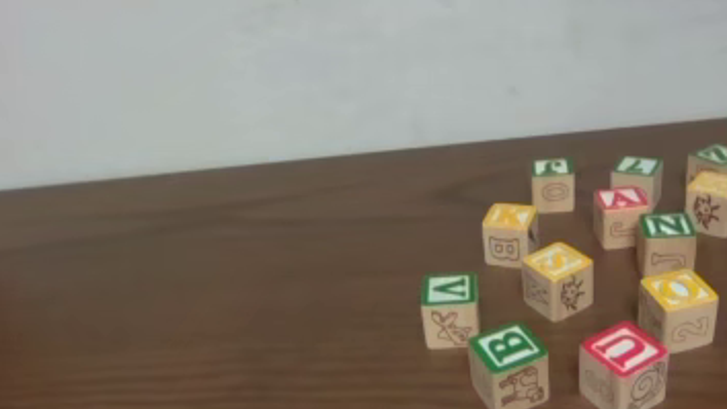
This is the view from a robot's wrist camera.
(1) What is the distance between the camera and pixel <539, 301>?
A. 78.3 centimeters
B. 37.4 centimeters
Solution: B. 37.4 centimeters
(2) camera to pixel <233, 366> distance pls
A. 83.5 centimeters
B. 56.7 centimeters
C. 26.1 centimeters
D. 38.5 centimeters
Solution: D. 38.5 centimeters
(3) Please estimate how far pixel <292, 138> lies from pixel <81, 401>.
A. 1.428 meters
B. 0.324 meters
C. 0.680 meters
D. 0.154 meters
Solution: B. 0.324 meters
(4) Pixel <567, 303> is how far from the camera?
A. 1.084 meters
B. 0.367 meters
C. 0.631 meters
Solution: B. 0.367 meters
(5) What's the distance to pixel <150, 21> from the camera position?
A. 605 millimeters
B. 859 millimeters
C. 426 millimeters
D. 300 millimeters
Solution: A. 605 millimeters
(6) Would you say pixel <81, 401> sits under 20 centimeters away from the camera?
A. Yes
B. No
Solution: B. No
